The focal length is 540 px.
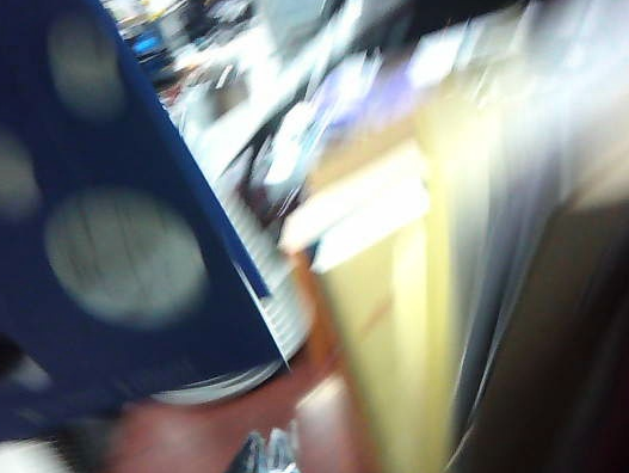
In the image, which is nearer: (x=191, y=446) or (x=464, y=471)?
(x=464, y=471)

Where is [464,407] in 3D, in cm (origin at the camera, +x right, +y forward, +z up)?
(5.0, 18.2, -5.7)

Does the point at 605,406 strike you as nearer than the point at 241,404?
Yes

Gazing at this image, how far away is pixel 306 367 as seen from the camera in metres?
0.566

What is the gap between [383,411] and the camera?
357mm

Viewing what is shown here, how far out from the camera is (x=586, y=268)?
0.156 meters

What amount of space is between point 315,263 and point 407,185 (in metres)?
0.070

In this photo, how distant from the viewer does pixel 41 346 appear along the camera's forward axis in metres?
0.200

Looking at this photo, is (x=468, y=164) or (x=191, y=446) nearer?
(x=468, y=164)

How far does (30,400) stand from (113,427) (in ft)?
1.250

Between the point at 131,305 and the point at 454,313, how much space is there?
0.338ft

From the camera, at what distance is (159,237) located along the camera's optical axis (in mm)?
162

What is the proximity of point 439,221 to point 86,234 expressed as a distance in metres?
0.106

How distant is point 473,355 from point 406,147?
0.671 feet

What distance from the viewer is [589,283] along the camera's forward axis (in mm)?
162

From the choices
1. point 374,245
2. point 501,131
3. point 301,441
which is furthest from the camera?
point 301,441

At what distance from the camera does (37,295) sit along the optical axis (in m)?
0.186

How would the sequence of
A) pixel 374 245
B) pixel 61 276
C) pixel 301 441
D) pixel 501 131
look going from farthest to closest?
pixel 301 441, pixel 374 245, pixel 61 276, pixel 501 131

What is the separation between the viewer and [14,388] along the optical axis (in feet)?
0.713

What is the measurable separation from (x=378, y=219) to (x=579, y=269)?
0.156 m

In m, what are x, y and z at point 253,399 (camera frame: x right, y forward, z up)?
(-0.061, 0.545, -0.163)

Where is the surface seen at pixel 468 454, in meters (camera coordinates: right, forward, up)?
(0.057, 0.204, -0.081)

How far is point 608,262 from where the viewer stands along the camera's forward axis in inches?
6.22
